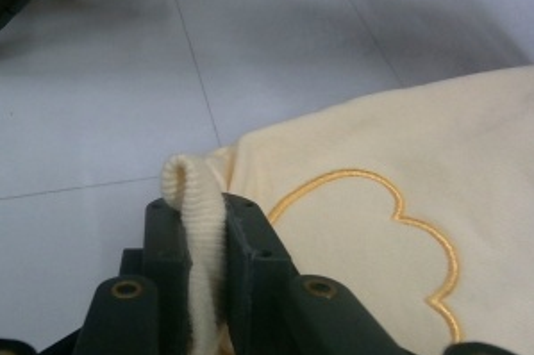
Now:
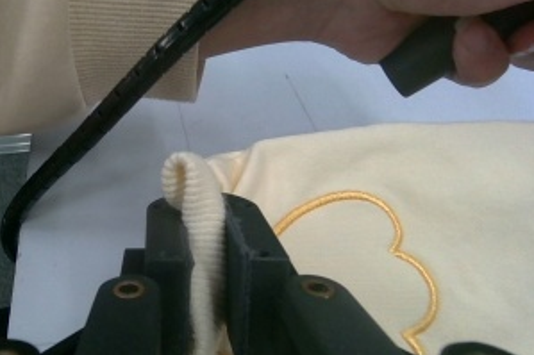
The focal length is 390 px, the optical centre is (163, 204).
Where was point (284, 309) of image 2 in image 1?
on the gripper
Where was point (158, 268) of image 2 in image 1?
on the gripper
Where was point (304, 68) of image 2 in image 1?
out of view
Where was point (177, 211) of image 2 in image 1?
on the gripper
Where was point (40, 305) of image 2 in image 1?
out of view
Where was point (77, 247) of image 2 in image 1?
[39, 93]
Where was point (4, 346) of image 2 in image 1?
on the gripper
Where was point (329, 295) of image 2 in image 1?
on the gripper
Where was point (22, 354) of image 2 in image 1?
on the gripper
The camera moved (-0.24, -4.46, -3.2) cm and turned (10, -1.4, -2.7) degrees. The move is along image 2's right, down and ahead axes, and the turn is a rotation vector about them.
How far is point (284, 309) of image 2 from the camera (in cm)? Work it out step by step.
In image 1: it moves with the camera, so can't triangulate
Estimated depth ≈ 6.9 cm
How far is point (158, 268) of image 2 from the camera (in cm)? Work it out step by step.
In image 1: it moves with the camera, so can't triangulate
Estimated depth ≈ 7.7 cm
